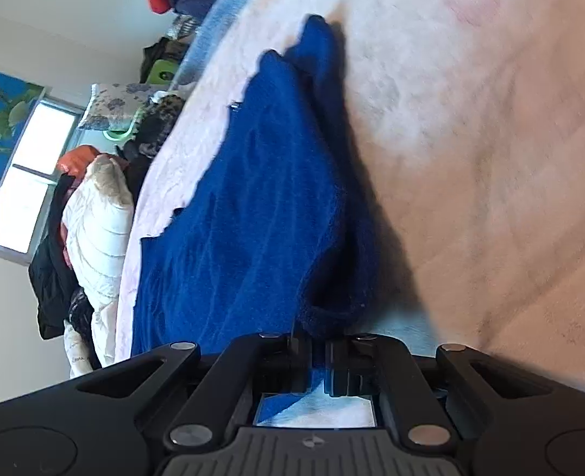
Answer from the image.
Operator: How far off is point (344, 285) from whoever took this picture? A rough figure will do. Tell me briefly.
Robot: About 138 millimeters.
Operator: How far off is point (94, 34) from whoever took this picture? A rough figure will do. Tell me briefly.
Robot: About 2428 millimeters.
Operator: How far off is point (416, 187) from whoever took this picture? A rough figure will do. Tell me briefly.
Robot: About 152 millimeters.
Operator: How far off is point (426, 35) from whoever took this picture? A rough figure will do. Tell me briefly.
Robot: About 164 millimeters.
Operator: How far off is point (10, 386) from whoever took this picture? A rough figure will do. Tell me briefly.
Robot: About 1729 millimeters.
